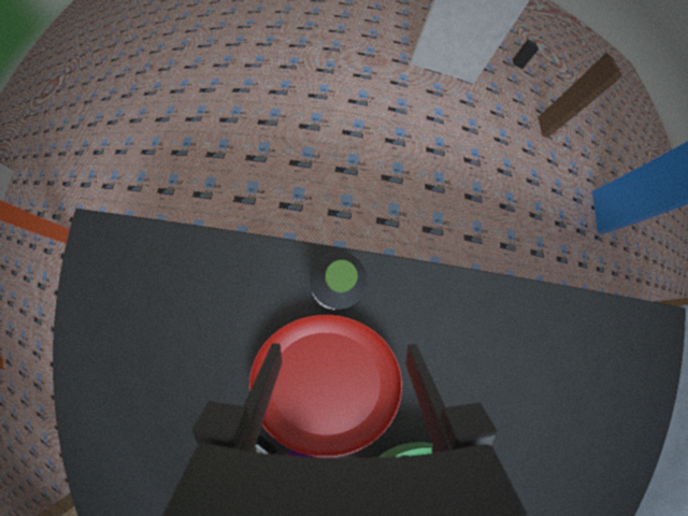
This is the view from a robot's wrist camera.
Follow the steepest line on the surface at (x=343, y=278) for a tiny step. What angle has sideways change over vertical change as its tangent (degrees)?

90 deg.

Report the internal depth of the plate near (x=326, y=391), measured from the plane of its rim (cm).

2.5 cm.

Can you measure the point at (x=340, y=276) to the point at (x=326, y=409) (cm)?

21.9 cm.

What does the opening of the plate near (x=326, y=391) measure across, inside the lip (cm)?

20.3 cm.

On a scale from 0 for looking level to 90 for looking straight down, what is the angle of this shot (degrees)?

79 deg.

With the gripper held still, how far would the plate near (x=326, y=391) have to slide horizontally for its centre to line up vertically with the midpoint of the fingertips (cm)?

8.6 cm.

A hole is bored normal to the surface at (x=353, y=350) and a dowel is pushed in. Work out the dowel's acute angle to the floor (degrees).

90 deg.

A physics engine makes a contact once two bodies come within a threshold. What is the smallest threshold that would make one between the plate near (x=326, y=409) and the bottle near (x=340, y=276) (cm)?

0.9 cm.

